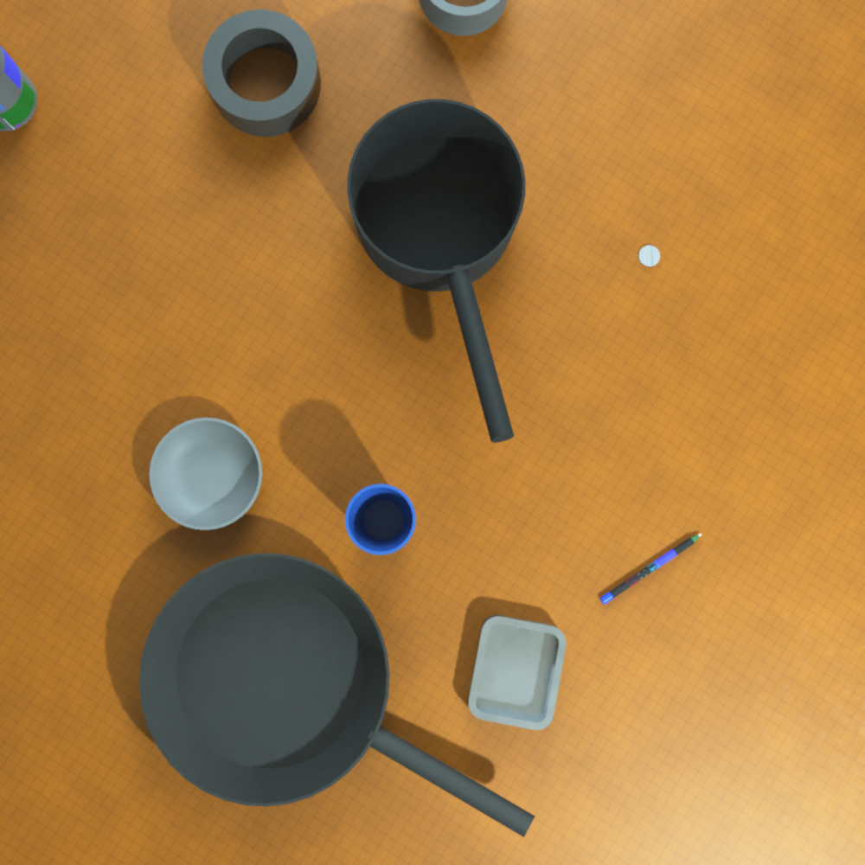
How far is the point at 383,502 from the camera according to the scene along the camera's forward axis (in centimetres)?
116.2

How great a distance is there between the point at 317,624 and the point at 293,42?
58.2 cm

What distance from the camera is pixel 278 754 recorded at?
3.743ft

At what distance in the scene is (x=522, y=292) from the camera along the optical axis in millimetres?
1186

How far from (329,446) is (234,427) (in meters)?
0.10

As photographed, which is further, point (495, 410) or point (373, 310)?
point (373, 310)

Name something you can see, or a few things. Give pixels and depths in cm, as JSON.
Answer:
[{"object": "pen", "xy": [649, 569], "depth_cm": 115.6}, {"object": "tray", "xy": [516, 672], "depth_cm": 115.1}]

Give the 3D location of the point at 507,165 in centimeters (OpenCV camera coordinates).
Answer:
(7.5, -26.7, 115.2)

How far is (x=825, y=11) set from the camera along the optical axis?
1214 mm

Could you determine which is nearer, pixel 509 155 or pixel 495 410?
pixel 495 410

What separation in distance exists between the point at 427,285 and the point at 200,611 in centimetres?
39.7

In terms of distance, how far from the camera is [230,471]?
3.816 feet

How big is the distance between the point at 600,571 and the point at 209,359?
0.45m

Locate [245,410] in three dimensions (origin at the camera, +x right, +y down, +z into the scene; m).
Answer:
(-0.190, -0.022, 1.173)

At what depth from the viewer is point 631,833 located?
1142 mm

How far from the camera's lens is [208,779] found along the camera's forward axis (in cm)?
110.8

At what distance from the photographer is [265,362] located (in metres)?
1.18

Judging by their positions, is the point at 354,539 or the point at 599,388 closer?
the point at 354,539
